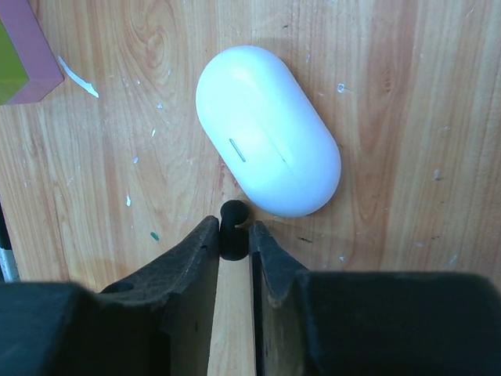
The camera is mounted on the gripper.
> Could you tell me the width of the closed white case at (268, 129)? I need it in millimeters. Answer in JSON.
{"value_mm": 38}
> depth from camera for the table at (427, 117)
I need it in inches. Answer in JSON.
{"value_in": 4.4}
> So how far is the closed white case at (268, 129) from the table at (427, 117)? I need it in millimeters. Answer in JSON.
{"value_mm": 54}
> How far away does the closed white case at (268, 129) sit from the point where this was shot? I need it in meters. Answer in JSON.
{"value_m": 0.114}
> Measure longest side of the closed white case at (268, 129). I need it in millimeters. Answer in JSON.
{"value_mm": 66}
